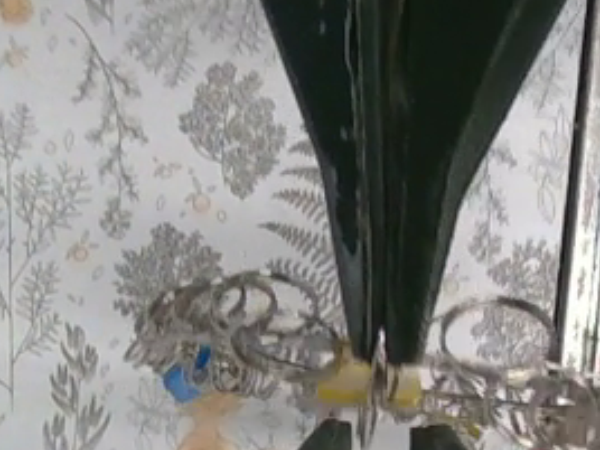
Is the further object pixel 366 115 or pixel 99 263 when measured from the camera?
pixel 99 263

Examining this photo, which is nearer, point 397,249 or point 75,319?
point 397,249

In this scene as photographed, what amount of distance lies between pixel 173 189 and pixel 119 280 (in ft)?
0.191

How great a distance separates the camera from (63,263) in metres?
0.495

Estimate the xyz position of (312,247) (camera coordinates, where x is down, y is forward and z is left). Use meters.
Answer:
(0.013, 0.477, -0.007)

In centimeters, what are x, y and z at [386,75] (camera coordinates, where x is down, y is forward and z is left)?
(-2.0, 11.9, -1.2)

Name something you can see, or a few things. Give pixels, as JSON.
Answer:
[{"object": "keyring", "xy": [569, 406]}, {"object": "yellow-headed key", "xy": [341, 381]}]

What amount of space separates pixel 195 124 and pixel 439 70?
0.391 meters

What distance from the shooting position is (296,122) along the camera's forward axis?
49.0 cm

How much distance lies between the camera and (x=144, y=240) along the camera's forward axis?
0.490 metres

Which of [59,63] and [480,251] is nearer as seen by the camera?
[480,251]

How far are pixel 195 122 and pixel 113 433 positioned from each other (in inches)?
6.93

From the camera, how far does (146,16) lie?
0.513 m

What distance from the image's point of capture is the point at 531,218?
0.464m

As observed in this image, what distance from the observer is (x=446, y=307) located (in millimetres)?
462

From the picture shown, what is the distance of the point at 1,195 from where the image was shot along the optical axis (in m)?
0.506

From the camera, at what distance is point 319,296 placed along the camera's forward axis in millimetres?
473

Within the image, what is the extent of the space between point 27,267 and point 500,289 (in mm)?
259
